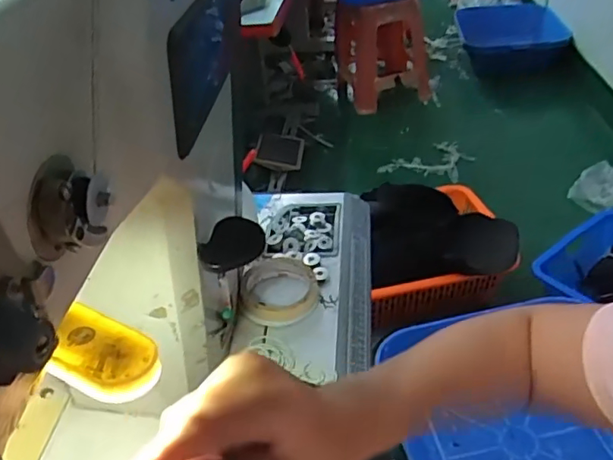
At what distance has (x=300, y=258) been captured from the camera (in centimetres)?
70.6

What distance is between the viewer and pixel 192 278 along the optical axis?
1.404ft

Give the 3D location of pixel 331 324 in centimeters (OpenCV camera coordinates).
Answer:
(2.9, 10.7, 62.0)

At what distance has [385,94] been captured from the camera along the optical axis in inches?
103.46

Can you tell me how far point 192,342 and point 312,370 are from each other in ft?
0.491

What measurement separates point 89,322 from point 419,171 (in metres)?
2.003

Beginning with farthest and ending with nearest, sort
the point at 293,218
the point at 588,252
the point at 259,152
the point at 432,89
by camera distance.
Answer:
the point at 432,89, the point at 259,152, the point at 588,252, the point at 293,218

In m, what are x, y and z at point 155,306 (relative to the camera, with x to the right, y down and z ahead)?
(-0.118, 0.060, 0.430)

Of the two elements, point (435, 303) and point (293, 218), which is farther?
point (435, 303)

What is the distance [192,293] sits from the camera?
43.3 cm

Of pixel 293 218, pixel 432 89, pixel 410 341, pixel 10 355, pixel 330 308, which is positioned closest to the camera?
pixel 10 355

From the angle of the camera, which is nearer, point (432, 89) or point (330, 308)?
point (330, 308)

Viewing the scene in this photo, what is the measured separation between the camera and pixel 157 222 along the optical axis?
374 mm

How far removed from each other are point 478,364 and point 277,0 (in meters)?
1.578

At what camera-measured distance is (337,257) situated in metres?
0.706

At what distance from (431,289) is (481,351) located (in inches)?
43.70

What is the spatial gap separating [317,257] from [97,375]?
1.551ft

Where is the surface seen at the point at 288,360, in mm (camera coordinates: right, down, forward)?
(-19, 137, 578)

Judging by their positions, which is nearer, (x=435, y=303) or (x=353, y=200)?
(x=353, y=200)

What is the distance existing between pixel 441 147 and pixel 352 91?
2.504 feet

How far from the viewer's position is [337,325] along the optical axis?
0.621 meters

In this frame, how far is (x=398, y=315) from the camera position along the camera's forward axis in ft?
5.052

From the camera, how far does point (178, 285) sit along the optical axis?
16.51 inches
